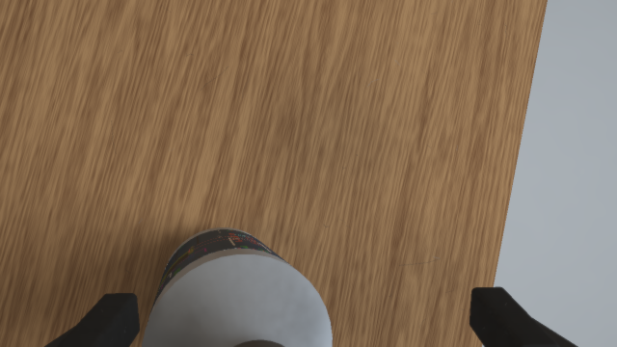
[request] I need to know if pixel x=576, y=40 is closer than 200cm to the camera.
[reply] Yep.
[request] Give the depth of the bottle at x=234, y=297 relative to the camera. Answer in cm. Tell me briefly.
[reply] Looking through the camera, the bottle at x=234, y=297 is about 14.3cm away.
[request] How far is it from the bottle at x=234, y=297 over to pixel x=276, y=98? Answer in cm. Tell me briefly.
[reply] The estimated distance from pixel x=276, y=98 to the bottle at x=234, y=297 is 16.0cm.
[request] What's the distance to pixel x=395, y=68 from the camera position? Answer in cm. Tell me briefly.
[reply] Measured from the camera, pixel x=395, y=68 is 29.9cm away.
